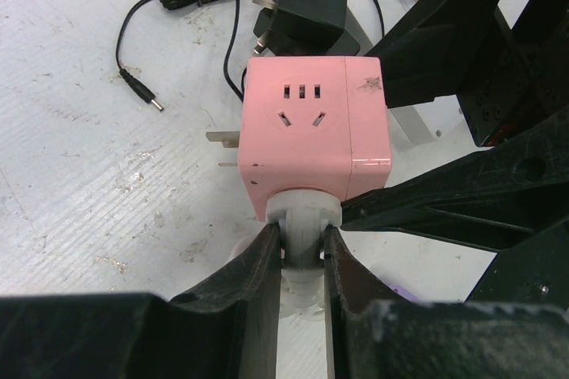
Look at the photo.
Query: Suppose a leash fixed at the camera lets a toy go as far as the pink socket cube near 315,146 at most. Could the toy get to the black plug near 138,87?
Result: no
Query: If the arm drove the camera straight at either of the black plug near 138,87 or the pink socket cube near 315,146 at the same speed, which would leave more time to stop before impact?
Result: the black plug
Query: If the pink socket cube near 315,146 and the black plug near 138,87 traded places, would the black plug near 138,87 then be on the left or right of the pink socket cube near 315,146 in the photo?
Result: right
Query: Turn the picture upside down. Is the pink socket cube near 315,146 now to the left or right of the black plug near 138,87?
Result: left
